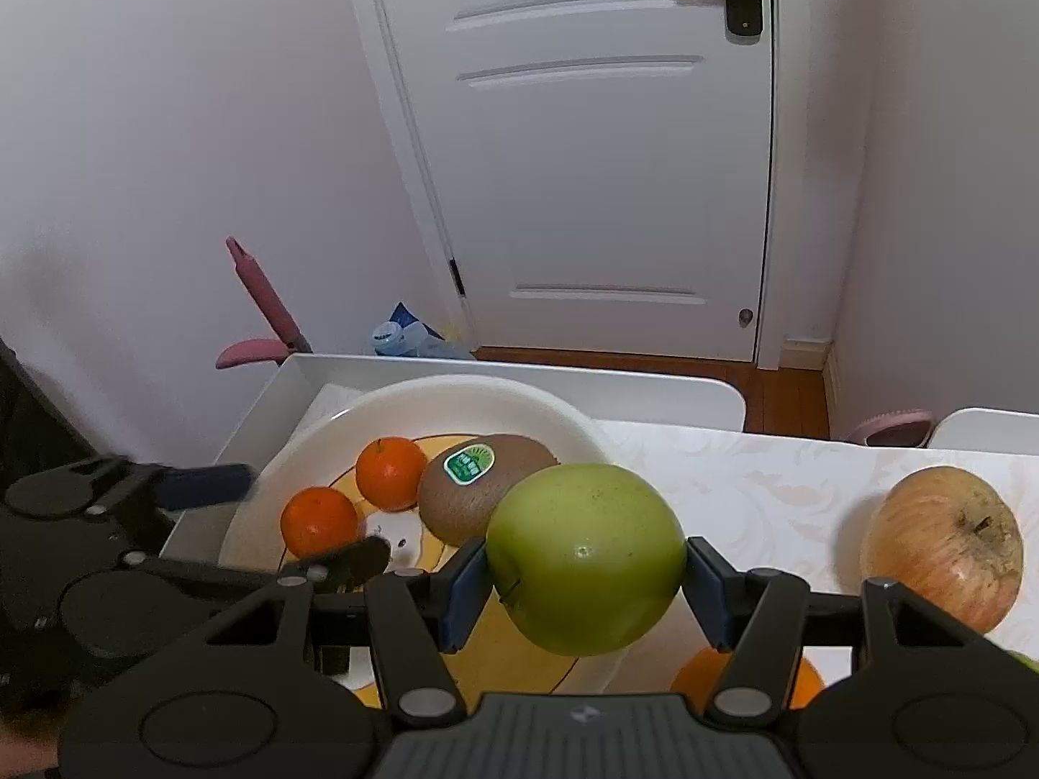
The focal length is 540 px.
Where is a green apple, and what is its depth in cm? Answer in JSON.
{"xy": [585, 547], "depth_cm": 11.4}
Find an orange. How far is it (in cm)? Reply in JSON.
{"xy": [389, 469], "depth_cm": 24.0}
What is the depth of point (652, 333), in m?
1.361
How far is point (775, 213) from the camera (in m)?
1.024
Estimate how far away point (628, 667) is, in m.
0.198
